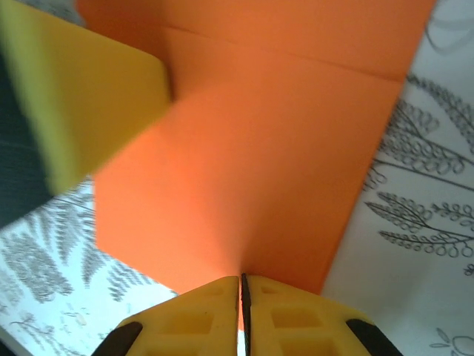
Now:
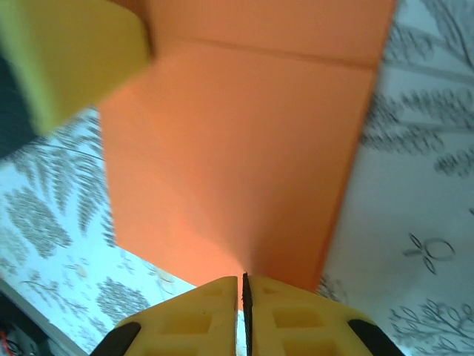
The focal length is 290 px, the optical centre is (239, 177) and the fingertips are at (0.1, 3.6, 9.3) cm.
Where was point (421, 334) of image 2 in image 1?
out of view
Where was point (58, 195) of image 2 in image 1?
[61, 245]
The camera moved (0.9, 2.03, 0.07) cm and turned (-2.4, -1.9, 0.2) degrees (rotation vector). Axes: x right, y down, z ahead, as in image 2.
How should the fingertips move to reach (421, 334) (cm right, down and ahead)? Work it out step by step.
In image 1: out of view, so can't triangulate
Estimated depth ≈ 7.8 cm
Right of the camera = (x - centre x) · depth / focal length = (421 - 239) · 7.8 / 290 = 4.9 cm
Down from the camera = (y - centre y) · depth / focal length = (334 - 177) · 7.8 / 290 = 4.2 cm
From the fingertips = (right, down, depth) - fingertips = (4.9, 4.2, 7.8) - (0.1, 3.6, 9.3) = (4.8, 0.6, -1.5) cm
Between the fingers? maybe
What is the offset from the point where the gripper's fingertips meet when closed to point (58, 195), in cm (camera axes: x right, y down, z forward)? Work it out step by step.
In image 1: (61, 245)
Lens distortion: small
With the camera's turn undone = (61, 245) rotated by (2.4, 1.9, -0.2) degrees = (76, 232)
Parallax in y = 232 - 195 = 37 px
Pixels from centre = 232 - 177 = 55 px
Depth = (focal length · move down - pixels from centre · move ahead) / parallax = (290 · 2.03 - 55 · 0.07) / 37 = (588.7 - 3.85) / 37 = 584.85 / 37 = 15.8 cm
Right of the camera = (x - centre x) · depth / focal length = (58 - 239) · 15.8 / 290 = -9.9 cm
Down from the camera = (y - centre y) · depth / focal length = (195 - 177) · 15.8 / 290 = 1.0 cm
From the fingertips = (right, down, depth) - fingertips = (-9.9, 1.0, 15.8) - (0.1, 3.6, 9.3) = (-10.0, -2.6, 6.5) cm
Between the fingers? no
